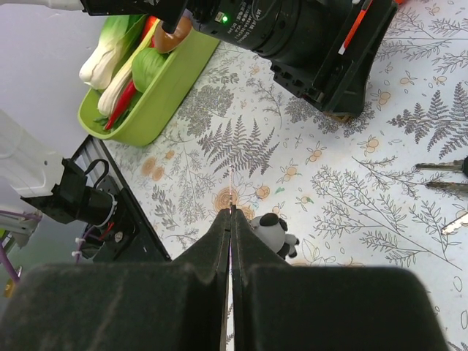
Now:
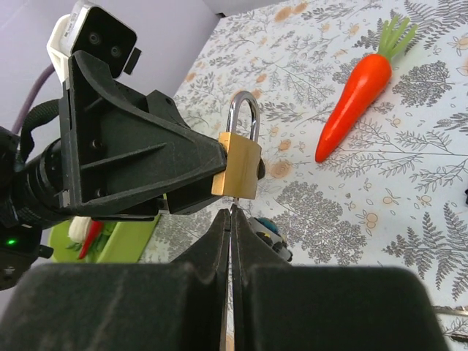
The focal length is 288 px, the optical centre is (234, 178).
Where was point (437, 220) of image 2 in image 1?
[446, 95]
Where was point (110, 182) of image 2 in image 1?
out of view
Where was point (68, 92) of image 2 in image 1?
out of view
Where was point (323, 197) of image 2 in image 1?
hidden
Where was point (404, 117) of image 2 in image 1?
[445, 3]
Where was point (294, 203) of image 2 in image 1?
hidden
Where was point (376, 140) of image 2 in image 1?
[409, 26]
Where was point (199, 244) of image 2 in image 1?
on the gripper
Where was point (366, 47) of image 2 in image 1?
out of view
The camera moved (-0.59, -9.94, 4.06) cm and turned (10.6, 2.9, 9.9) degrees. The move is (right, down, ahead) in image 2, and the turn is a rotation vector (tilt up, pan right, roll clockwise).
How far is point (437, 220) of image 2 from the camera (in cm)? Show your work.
Match in image 1: (446, 95)
Lens distortion: small
With the camera's turn undone = (446, 95) rotated by (-10.6, -2.9, -9.9) degrees = (404, 121)
Disparity in y = 121 - 220 = -99 px
Pixels from centre = 121 - 178 = -57 px
Depth = (focal length * move down - pixels from centre * move ahead) / disparity = (288 * (-9.94) - (-57) * 4.06) / (-99) = (-2862.72 - (-231.42)) / (-99) = -2631.3 / (-99) = 26.6 cm
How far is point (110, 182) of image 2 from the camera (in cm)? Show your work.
Match in image 1: out of view, so can't triangulate
Depth by eye ~ 16.1 cm
